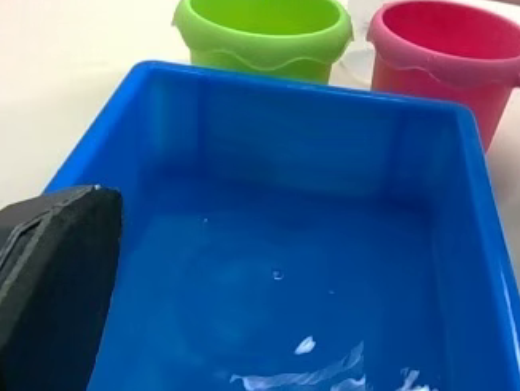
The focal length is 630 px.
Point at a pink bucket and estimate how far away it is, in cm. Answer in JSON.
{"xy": [420, 53], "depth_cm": 37.1}
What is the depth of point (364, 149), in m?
0.35
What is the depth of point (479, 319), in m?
0.24
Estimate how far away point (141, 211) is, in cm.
34.9
